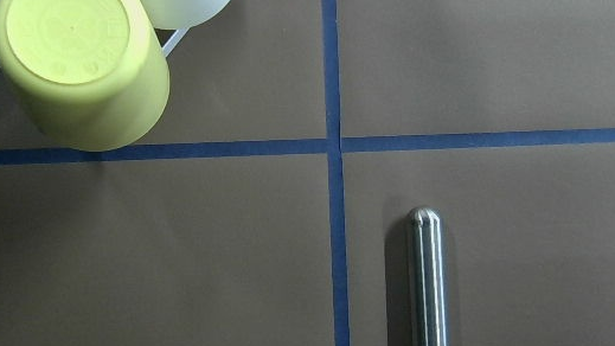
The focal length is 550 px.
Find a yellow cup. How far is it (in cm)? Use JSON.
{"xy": [76, 45], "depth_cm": 20.9}
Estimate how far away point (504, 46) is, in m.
0.375
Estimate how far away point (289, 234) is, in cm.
36.5
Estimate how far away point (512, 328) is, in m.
0.368
